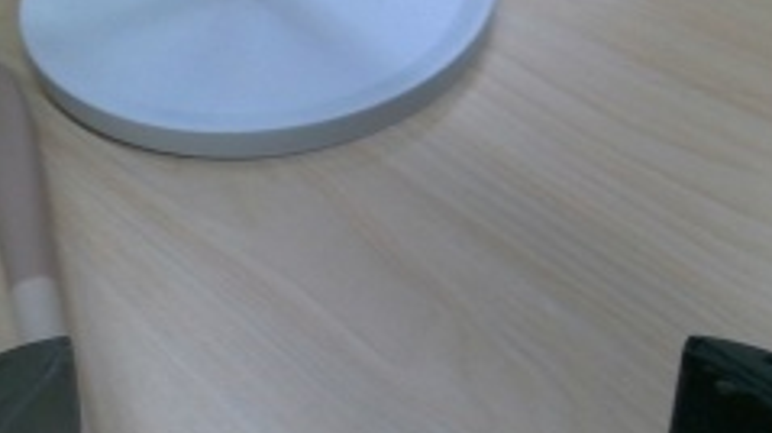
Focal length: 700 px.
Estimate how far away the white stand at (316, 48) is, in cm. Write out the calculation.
Physical size ≈ 18.2 cm
Endpoints: (27, 48), (476, 48)
Size in the image = 476 − 27 = 449 px
Distance from the camera = focal length × physical size / size in the image = 700 × 18.2 / 449 = 28.4 cm
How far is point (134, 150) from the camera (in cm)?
26.8
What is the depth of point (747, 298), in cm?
21.5
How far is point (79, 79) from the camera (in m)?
0.276
